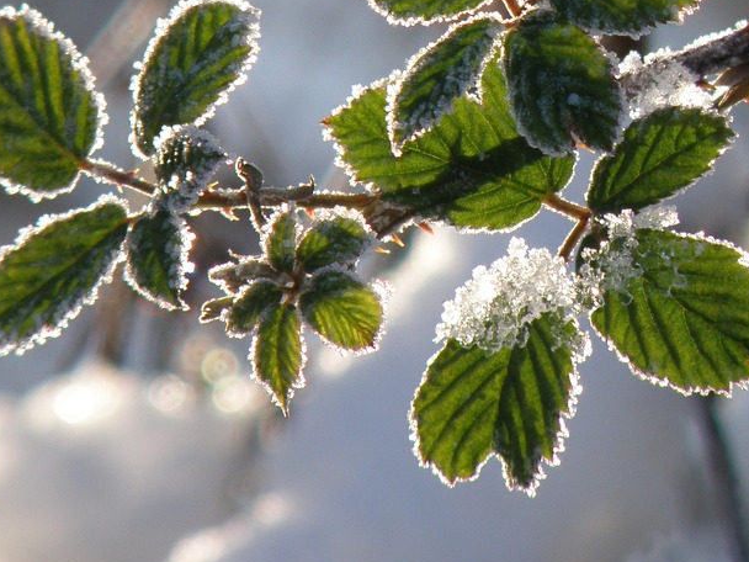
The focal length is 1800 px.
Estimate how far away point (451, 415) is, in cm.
30.8
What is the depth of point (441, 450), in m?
0.306
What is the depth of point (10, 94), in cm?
32.2
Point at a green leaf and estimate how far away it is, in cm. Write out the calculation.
Location: (451, 158)
Opposite edges: (328, 130), (567, 180)
Span in pixels = sqrt((567 - 328)^2 + (180 - 130)^2) = 244 px
Physical span: about 4.2 cm
Depth = focal length * physical span / span in pixels = 1800 * 4.2 / 244 = 31.0 cm
